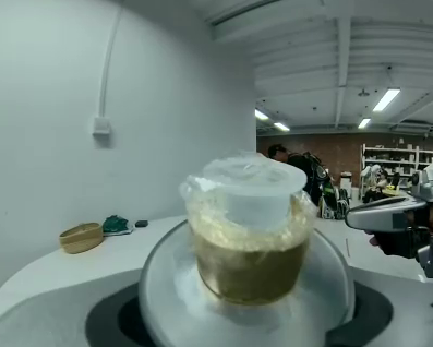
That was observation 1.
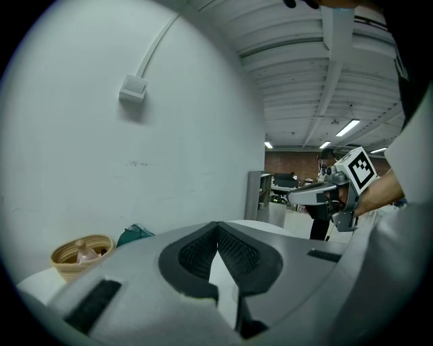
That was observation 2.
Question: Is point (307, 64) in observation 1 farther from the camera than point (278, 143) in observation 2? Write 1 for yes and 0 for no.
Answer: 0

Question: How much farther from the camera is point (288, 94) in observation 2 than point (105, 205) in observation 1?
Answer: 0.68 metres

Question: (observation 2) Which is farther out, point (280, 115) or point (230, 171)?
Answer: Point (280, 115)

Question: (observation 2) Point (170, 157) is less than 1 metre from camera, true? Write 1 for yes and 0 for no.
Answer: 1

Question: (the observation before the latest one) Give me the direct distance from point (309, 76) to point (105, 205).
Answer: About 3.40 metres

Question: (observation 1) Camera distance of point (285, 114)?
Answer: About 4.63 metres

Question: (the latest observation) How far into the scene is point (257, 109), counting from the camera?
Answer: About 1.43 metres

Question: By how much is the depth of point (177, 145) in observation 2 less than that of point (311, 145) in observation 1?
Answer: 4.53 metres

